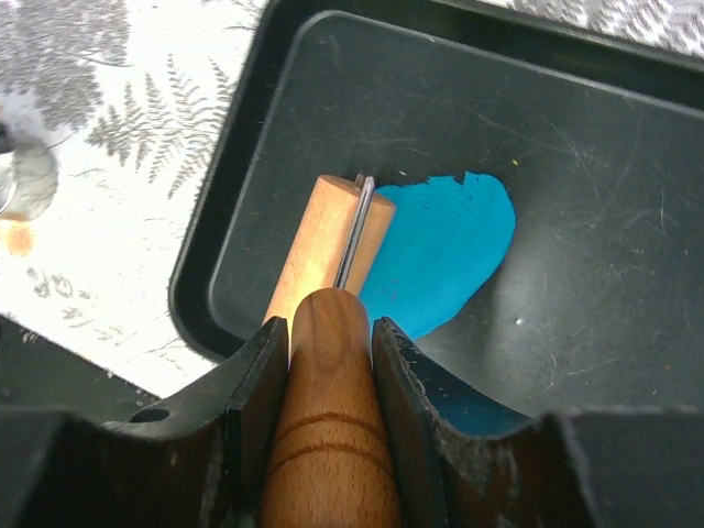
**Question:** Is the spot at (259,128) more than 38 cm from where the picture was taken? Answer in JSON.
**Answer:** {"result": false}

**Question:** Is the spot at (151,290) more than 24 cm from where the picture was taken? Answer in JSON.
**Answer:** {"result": true}

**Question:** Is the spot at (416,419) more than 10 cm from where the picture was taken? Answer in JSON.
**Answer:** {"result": false}

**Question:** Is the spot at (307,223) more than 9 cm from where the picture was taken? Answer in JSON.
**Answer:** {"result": true}

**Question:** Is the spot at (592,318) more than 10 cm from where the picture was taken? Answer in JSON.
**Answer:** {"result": true}

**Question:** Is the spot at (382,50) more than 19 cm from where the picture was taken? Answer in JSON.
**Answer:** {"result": true}

